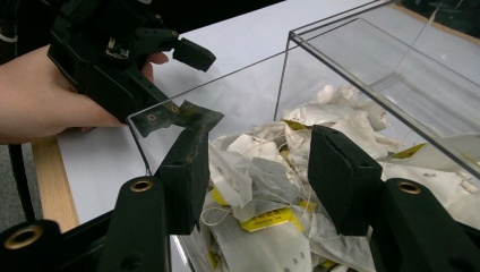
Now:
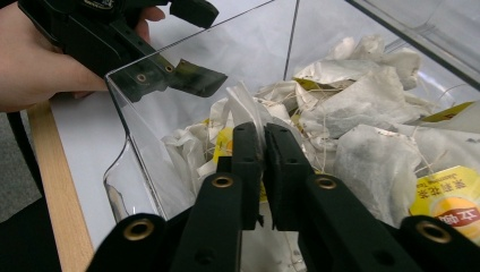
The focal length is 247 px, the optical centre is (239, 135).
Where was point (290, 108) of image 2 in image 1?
[280, 145]
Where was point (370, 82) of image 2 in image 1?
[347, 124]
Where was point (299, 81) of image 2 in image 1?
[287, 122]
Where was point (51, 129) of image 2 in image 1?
[54, 160]
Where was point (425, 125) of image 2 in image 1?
[392, 161]
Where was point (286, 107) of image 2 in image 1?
[277, 144]
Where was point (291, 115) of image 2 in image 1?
[281, 151]
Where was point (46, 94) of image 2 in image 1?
[60, 129]
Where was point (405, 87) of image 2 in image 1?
[376, 128]
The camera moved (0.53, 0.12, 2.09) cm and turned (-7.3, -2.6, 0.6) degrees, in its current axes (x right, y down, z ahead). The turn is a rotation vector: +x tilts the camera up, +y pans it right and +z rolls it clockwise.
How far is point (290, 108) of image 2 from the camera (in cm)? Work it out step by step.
Same point in image 1: (280, 145)
Lens distortion: small
Corrected for the turn = (280, 145) rotated by (7.3, 2.6, -0.6) degrees = (292, 113)
Parallax in y = 113 - 108 = 5 px, too small to triangulate
Estimated depth ≈ 14.5 cm
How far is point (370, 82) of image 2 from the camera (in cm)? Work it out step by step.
Same point in image 1: (347, 124)
Lens distortion: small
Corrected for the turn = (347, 124) rotated by (7.3, 2.6, -0.6) degrees = (362, 90)
Parallax in x = 362 - 370 = -8 px, too small to triangulate
Estimated depth ≈ 13.1 cm
